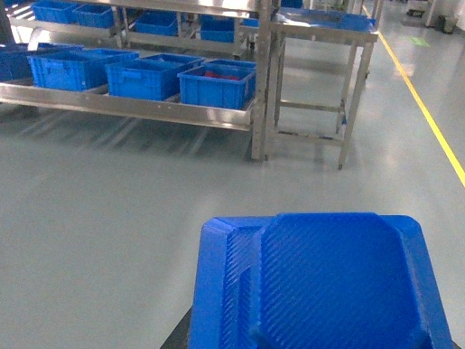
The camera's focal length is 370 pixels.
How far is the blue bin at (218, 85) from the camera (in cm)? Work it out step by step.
Real span: about 37.2 cm
Opposite edges: (181, 82), (250, 89)
Span in the image = sqrt((250 - 181)^2 + (89 - 82)^2) = 69 px
Distance = focal length * real span / span in the image = 370 * 37.2 / 69 = 199.5 cm
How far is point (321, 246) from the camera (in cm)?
6.8
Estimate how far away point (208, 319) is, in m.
0.066
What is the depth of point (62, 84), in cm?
203.7
